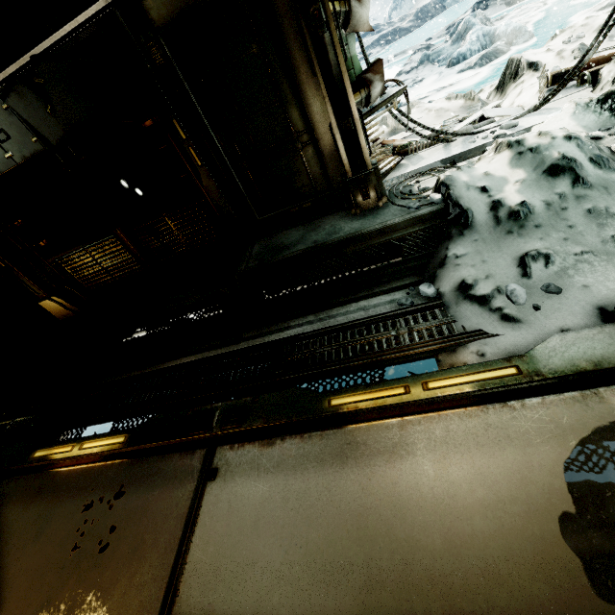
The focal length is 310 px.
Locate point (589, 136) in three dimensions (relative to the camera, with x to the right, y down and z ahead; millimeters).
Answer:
(2786, -1685, 3037)

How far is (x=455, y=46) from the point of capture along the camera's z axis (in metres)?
12.9

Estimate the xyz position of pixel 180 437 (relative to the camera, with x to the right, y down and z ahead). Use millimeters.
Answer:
(-1190, 1217, 2875)

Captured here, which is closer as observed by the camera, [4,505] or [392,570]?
[392,570]

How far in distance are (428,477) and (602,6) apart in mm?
16214

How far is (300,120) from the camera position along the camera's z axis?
3.59 meters

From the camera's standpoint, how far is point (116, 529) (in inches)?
98.0

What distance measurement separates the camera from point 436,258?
10.4 feet

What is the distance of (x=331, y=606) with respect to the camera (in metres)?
1.66

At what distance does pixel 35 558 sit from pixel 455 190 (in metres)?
5.07

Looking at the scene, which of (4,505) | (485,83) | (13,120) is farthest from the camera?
(485,83)

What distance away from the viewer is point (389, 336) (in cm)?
281

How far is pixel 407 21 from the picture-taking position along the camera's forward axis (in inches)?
1191

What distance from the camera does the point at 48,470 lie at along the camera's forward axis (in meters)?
3.32

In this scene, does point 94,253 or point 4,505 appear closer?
point 4,505

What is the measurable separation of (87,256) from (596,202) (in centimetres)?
646

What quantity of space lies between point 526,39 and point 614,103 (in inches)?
452

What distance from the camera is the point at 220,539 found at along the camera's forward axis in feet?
6.98

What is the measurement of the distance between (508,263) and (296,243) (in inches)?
90.7

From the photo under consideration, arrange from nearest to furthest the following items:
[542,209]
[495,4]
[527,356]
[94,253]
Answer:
1. [527,356]
2. [542,209]
3. [94,253]
4. [495,4]

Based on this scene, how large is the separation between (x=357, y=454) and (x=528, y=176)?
2.95m

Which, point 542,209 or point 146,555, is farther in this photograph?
point 542,209

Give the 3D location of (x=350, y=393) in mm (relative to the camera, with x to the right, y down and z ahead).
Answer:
(349, 702, 2512)
